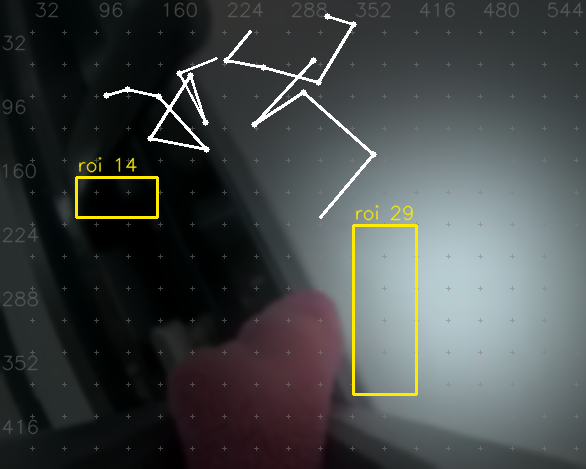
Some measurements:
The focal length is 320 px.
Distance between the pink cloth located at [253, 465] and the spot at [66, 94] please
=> 23.4 cm
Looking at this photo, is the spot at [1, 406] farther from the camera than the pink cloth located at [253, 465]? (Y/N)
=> Y
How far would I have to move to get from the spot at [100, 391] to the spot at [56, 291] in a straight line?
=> 7.0 cm
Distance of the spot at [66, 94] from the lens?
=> 17.5 cm
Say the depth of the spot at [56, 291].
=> 17.0 cm
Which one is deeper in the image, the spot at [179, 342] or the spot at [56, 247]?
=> the spot at [56, 247]
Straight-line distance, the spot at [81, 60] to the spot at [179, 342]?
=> 20.1 cm
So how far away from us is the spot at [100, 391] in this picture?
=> 16.5 cm
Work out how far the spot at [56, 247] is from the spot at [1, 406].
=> 246.7 cm
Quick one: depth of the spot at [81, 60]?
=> 17.9 cm
